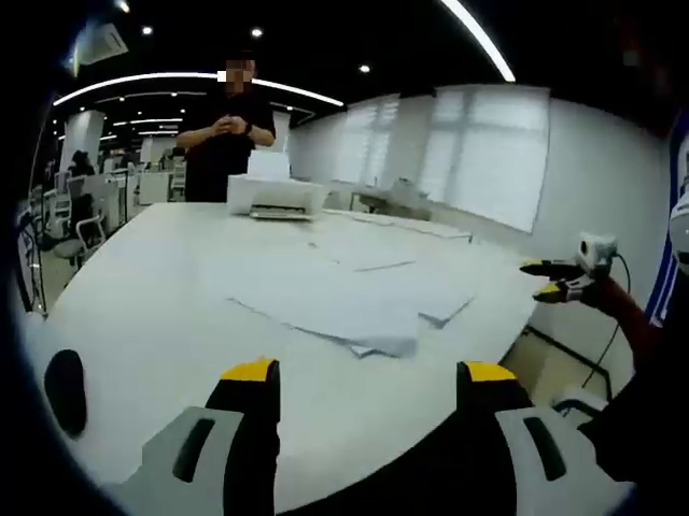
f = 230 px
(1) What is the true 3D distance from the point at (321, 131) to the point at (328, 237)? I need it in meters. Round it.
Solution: 5.08 meters
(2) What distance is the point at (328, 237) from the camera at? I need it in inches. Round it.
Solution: 28 inches
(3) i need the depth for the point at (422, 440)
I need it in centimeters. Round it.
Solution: 15 centimeters
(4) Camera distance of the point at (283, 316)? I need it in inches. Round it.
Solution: 11 inches
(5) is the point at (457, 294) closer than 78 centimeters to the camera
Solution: yes
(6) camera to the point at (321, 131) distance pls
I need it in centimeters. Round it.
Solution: 475 centimeters
